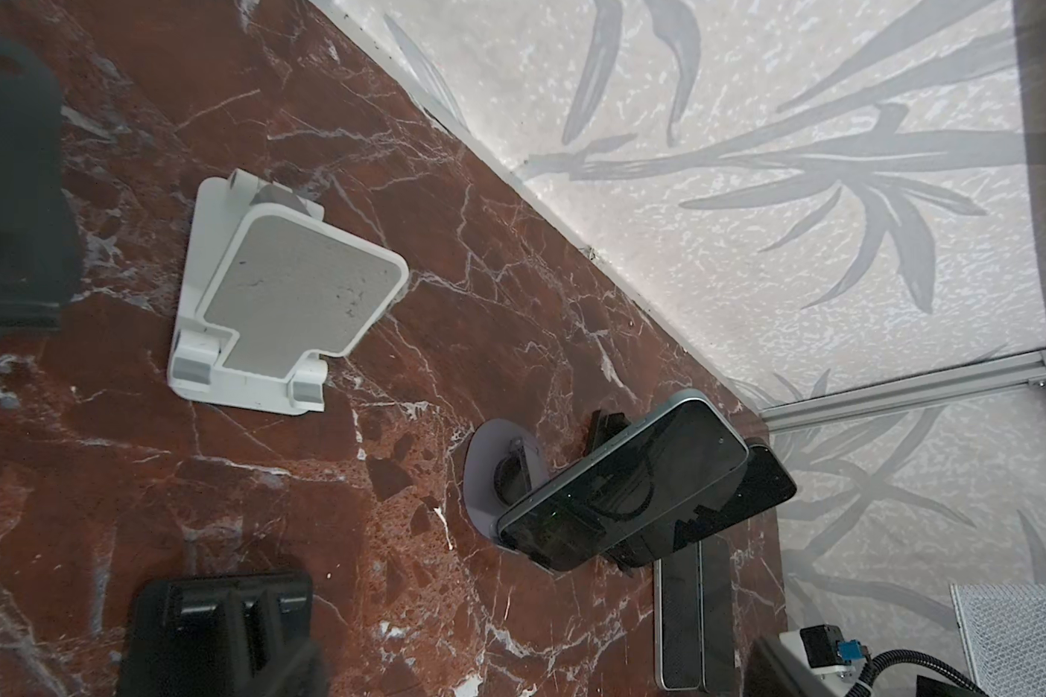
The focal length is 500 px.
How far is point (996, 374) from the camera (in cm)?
66.0
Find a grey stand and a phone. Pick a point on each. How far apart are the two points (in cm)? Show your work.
Grey stand: pixel (501, 437), depth ~ 37.0 cm
Phone: pixel (680, 450), depth ~ 27.9 cm
Difference in the image plane ~ 10.6 cm
Depth difference = 37.0 - 27.9 = 9.1 cm
Straight-line distance = sqrt(difference in the image plane**2 + depth difference**2) = sqrt(10.6**2 + 9.1**2) = 14.0 cm
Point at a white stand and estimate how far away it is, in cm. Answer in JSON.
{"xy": [287, 285], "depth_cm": 20.5}
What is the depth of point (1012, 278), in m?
0.549
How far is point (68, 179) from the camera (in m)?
0.218
